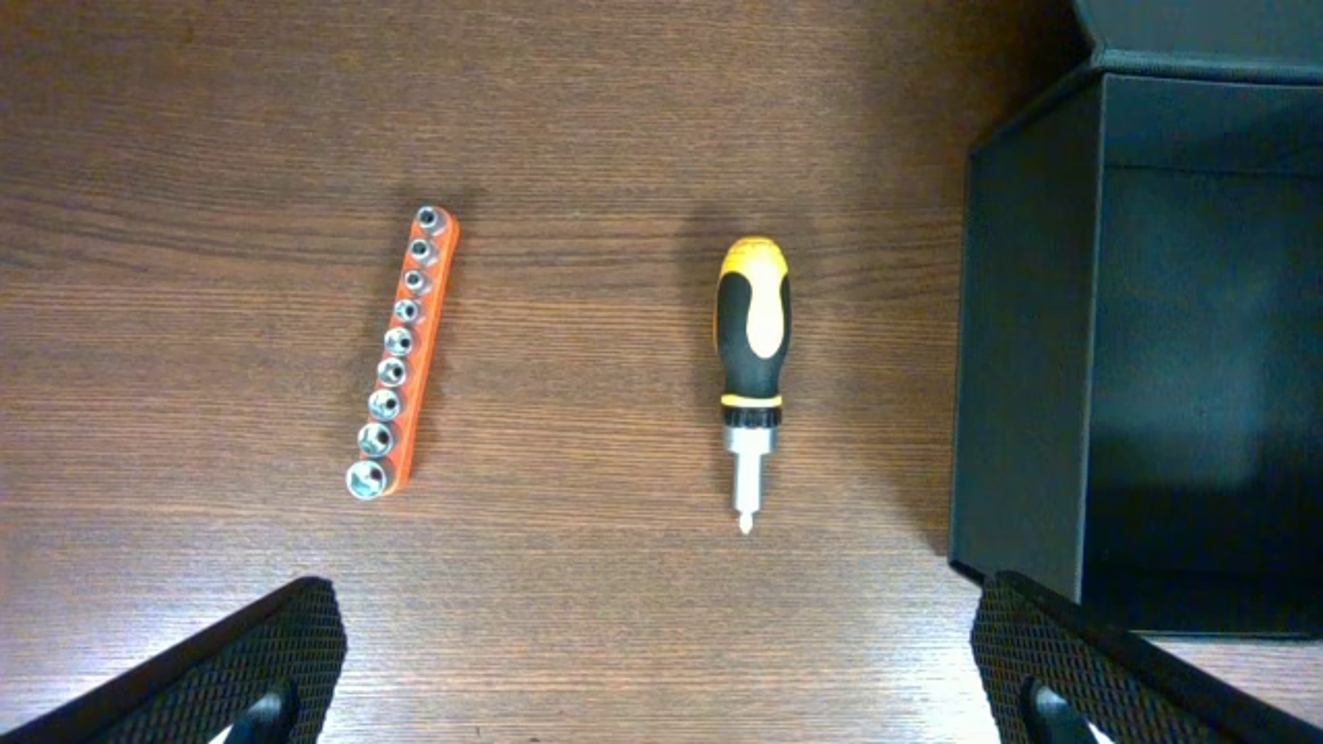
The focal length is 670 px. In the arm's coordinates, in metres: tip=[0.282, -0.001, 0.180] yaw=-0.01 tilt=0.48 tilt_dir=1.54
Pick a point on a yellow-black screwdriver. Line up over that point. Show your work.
Yellow-black screwdriver: pixel (751, 319)
Going straight down, the gripper lands at: (656, 464)
Gap right in the image ≈ 0.035 m
Gap up in the image ≈ 0.059 m
Image right, in the arm's axes = (cos(yaw), sin(yaw)) = (cos(-0.01), sin(-0.01)) = (1.000, -0.010)
Image up, in the arm's axes = (-sin(yaw), cos(yaw)) = (0.010, 1.000)
Move = gap right · image right + gap up · image up = 0.035 · (1.000, -0.010) + 0.059 · (0.010, 1.000) = (0.036, 0.059) m
Target = tip + move = (0.282, -0.001) + (0.036, 0.059) = (0.318, 0.058) m
Distance to move = √(0.036² + 0.059²) = 0.069 m
Already lined up (within 0.02 m)? 0.069 ≥ 0.02, so no
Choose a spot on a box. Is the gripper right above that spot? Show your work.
Box: pixel (1137, 482)
Going straight down, the gripper lands at: (656, 464)
Gap right in the image ≈ 0.209 m
Gap up in the image ≈ -0.006 m
Image right, in the arm's axes = (cos(yaw), sin(yaw)) = (cos(-0.01), sin(-0.01)) = (1.000, -0.010)
Image up, in the arm's axes = (-sin(yaw), cos(yaw)) = (0.010, 1.000)
Move = gap right · image right + gap up · image up = 0.209 · (1.000, -0.010) + (-0.006) · (0.010, 1.000) = (0.209, -0.008) m
Target = tip + move = (0.282, -0.001) + (0.209, -0.008) = (0.491, -0.009) m
Distance to move = √(0.209² + (-0.008)²) = 0.209 m
Lined up (within 0.02 m)? 0.209 ≥ 0.02, so no
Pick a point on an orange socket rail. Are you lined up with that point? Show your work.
Orange socket rail: pixel (379, 474)
Going straight down, the gripper lands at: (656, 464)
Gap right in the image ≈ -0.111 m
Gap up in the image ≈ -0.003 m
Image right, in the arm's axes = (cos(yaw), sin(yaw)) = (cos(-0.01), sin(-0.01)) = (1.000, -0.010)
Image up, in the arm's axes = (-sin(yaw), cos(yaw)) = (0.010, 1.000)
Move = gap right · image right + gap up · image up = -0.111 · (1.000, -0.010) + (-0.003) · (0.010, 1.000) = (-0.111, -0.002) m
Target = tip + move = (0.282, -0.001) + (-0.111, -0.002) = (0.171, -0.003) m
Distance to move = √((-0.111)² + (-0.002)²) = 0.111 m
Lined up (within 0.02 m)? 0.111 ≥ 0.02, so no
